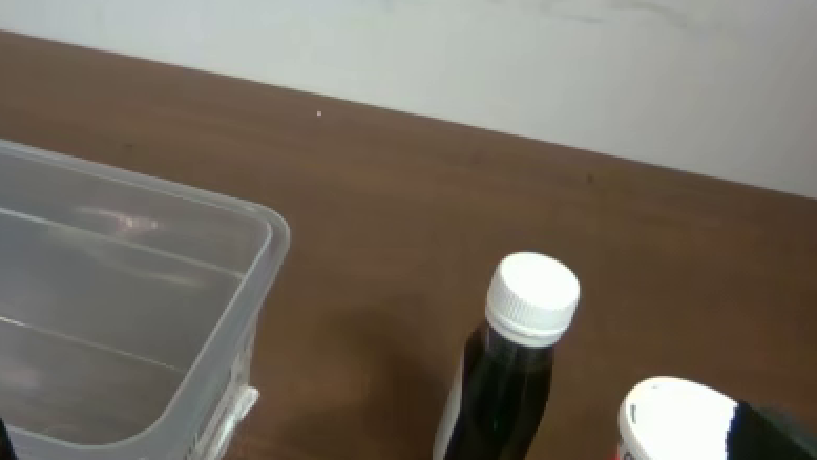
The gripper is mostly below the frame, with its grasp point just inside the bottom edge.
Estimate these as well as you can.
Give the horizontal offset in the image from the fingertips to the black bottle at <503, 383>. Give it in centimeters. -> That's 5.6 cm to the right.
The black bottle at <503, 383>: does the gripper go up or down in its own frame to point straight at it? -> Move the gripper down.
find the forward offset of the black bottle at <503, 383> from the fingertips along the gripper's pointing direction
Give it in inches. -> Estimated 4.9 in.
